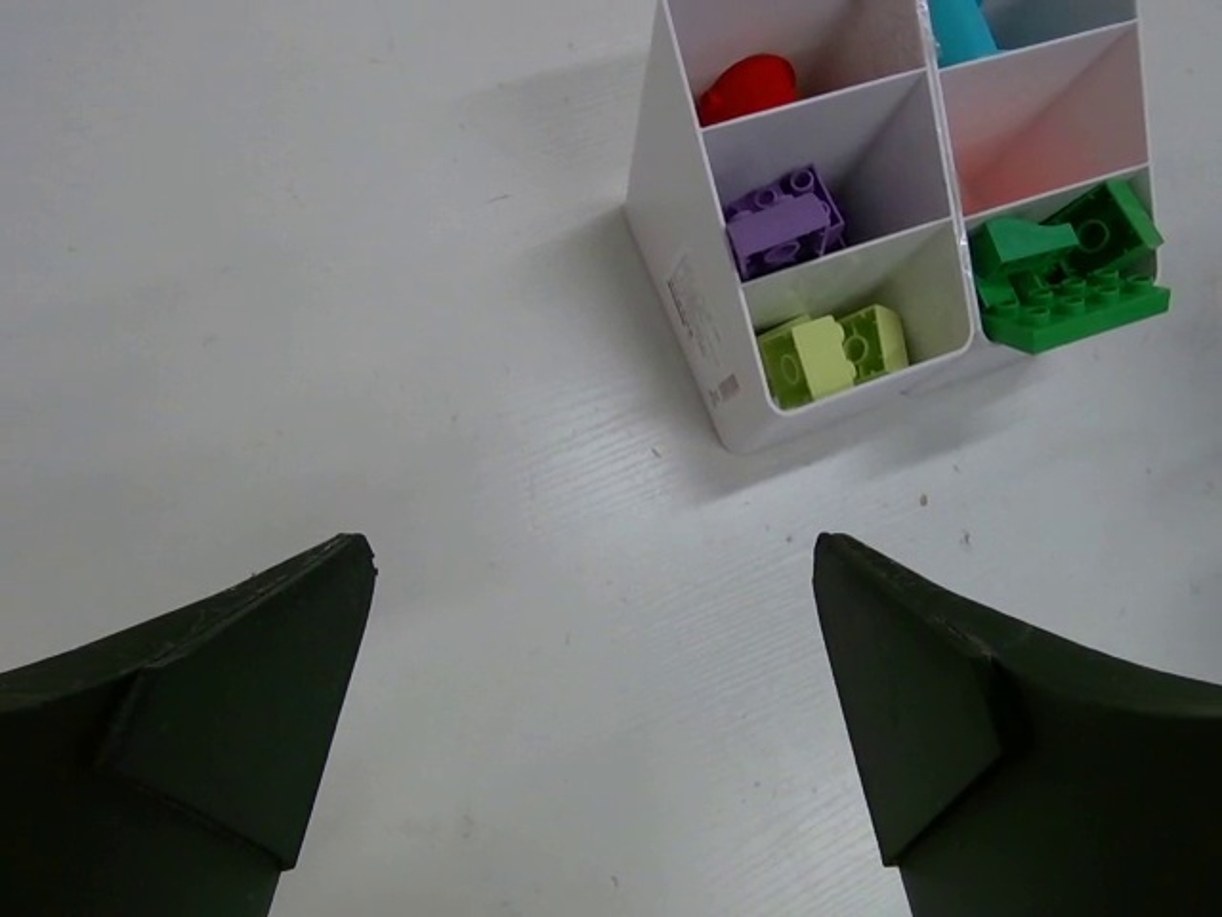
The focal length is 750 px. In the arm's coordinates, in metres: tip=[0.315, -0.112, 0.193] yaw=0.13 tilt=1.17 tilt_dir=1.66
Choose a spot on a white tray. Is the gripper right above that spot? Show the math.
White tray: at (678, 268)
Going straight down, the gripper lands at: (559, 620)
Error right in the image ≈ 0.047 m
Error up in the image ≈ 0.146 m
Image right, in the arm's axes = (cos(yaw), sin(yaw)) = (cos(0.13), sin(0.13)) = (0.992, 0.130)
Image up, in the arm's axes = (-sin(yaw), cos(yaw)) = (-0.130, 0.992)
Move = error right × image right + error up × image up = 0.047 × (0.992, 0.130) + 0.146 × (-0.130, 0.992) = (0.028, 0.151) m
New position = tip + move = (0.315, -0.112) + (0.028, 0.151) = (0.343, 0.039) m
Distance to move = √(0.028² + 0.151²) = 0.154 m
Lined up (within 0.02 m)? 0.154 ≥ 0.02, so no
